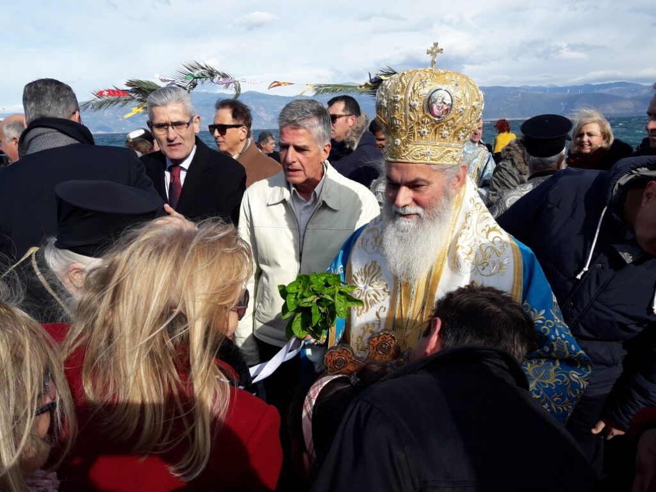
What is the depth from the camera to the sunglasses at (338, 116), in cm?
286.0
